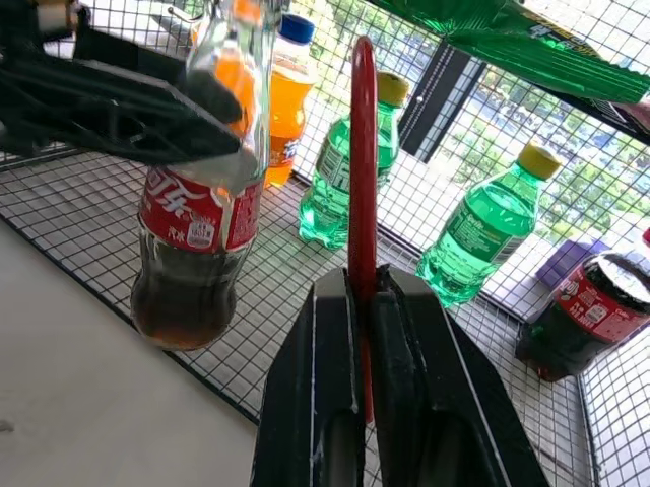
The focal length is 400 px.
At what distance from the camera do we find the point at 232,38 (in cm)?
14.9

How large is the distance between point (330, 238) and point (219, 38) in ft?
0.789

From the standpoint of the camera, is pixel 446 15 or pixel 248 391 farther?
pixel 248 391

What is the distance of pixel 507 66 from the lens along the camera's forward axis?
0.156 m

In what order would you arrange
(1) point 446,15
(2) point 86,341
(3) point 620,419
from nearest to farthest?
(1) point 446,15, (2) point 86,341, (3) point 620,419

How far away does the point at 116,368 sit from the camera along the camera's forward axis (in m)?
0.213

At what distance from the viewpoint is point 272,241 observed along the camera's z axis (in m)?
0.364

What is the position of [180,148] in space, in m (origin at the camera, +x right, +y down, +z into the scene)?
(-0.047, -0.031, 0.133)

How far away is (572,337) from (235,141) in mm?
314

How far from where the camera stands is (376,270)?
0.292ft

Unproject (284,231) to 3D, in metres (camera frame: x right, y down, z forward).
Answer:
(-0.035, -0.010, 0.382)

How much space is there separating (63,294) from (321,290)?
0.715 feet

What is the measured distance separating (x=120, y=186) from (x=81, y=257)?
8.8 centimetres

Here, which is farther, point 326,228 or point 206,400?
point 326,228

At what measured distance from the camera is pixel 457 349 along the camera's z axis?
6.5 cm

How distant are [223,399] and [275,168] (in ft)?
0.754

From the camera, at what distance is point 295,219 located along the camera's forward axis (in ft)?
1.320

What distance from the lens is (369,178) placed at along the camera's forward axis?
8.2 cm

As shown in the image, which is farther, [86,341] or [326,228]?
[326,228]

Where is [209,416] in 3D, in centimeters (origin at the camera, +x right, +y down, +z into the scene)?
(-6.0, 9.4, 21.4)

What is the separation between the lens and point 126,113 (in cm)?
12.0

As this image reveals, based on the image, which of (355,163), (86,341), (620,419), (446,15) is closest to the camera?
(355,163)

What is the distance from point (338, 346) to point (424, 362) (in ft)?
0.044
